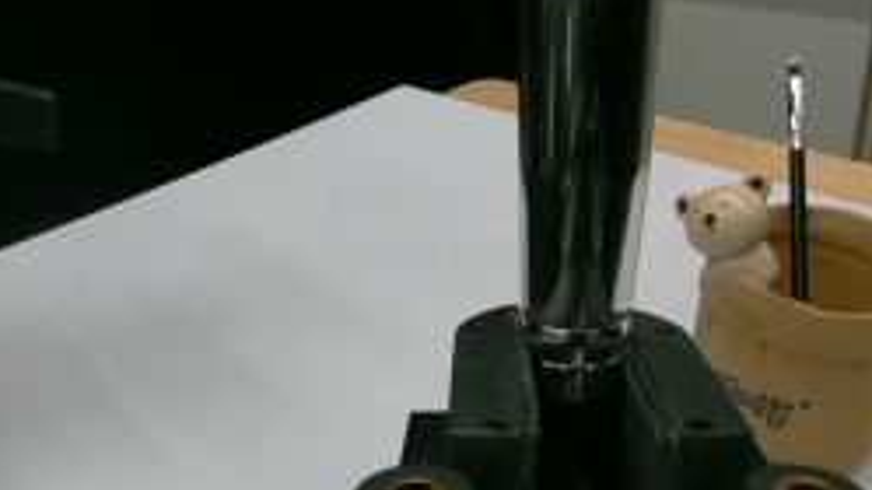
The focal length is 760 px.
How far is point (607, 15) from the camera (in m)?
0.071
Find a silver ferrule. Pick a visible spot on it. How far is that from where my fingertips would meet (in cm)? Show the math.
Where the fingertips would meet: at (558, 369), depth ≈ 11.2 cm
Silver ferrule: at (590, 5), depth ≈ 7.1 cm
Forward = object depth − fingertip depth = 7.1 − 11.2 = -4.1 cm
Right of the fingertips ≈ 0.0 cm
Down from the fingertips ≈ -3.6 cm
Total distance = √(forward² + right² + down²) = √((-4.1)² + 0.0² + (-3.6)²) = 5.5 cm
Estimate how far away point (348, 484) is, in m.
0.303
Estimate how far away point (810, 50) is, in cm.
143.2
